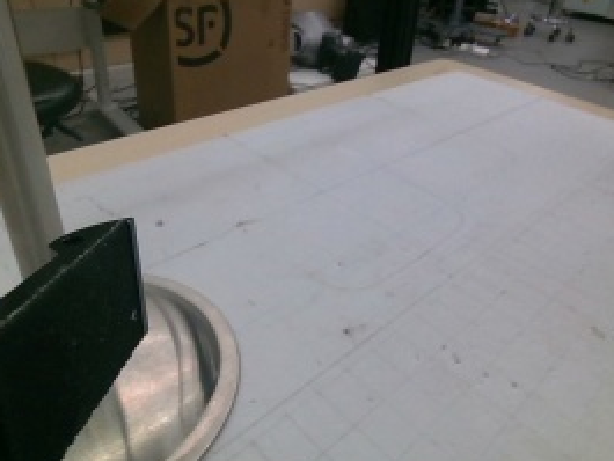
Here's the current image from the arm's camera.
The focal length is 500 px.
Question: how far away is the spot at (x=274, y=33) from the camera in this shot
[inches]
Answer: Close to 71.7 inches.

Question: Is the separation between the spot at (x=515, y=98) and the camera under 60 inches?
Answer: yes

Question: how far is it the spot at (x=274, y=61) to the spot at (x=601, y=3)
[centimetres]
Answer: 327.9 centimetres or so.

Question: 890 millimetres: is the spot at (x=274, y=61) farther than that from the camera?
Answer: yes

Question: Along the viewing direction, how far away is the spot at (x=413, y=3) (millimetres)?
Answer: 1449 millimetres from the camera.

